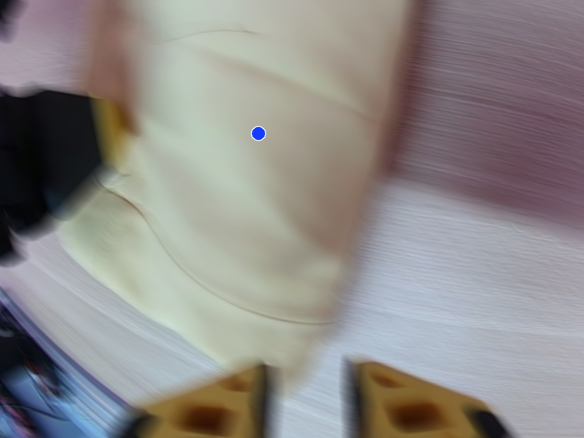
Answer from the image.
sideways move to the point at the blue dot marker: left 0.021 m
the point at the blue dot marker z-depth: 0.143 m
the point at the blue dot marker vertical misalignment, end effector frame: up 0.039 m
